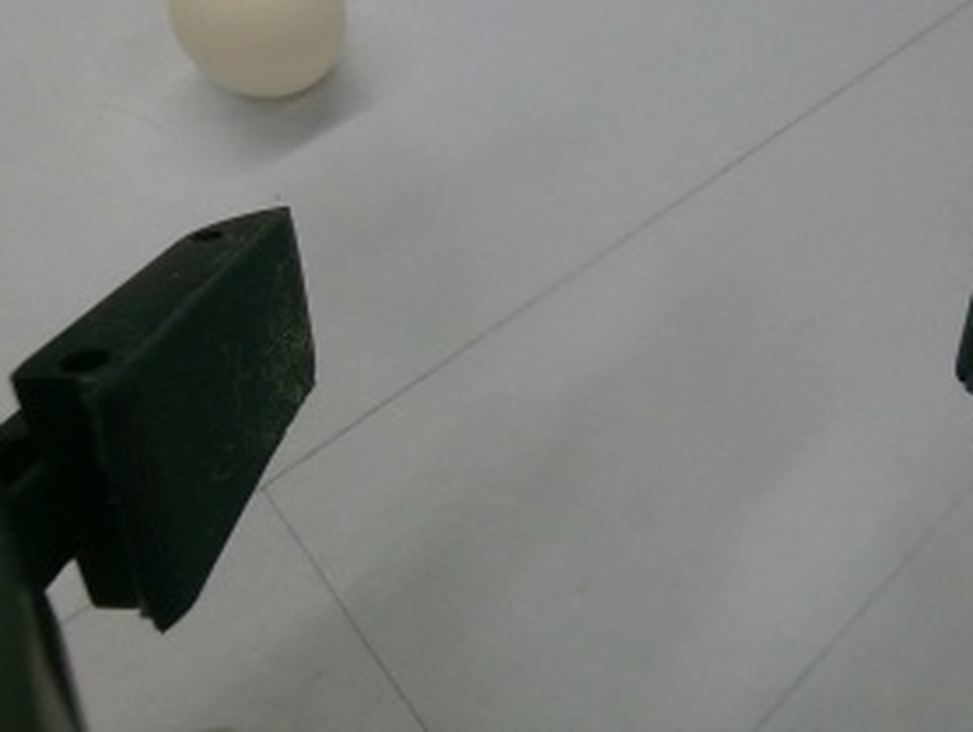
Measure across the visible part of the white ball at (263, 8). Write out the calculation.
Real size ≈ 3.7 cm
Opposite edges: (169, 8), (344, 8)
Size in the image = 344 − 169 = 175 px
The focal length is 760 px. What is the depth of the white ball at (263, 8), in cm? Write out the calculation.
Depth = focal length × real size ÷ size in the image = 760 × 3.7 ÷ 175 = 16.1 cm
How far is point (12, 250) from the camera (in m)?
0.167
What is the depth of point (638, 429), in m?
0.159
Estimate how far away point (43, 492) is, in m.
0.063
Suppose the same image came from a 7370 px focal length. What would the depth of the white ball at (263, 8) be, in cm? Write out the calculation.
Depth = focal length × real size ÷ size in the image = 7370 × 3.7 ÷ 175 = 155.8 cm
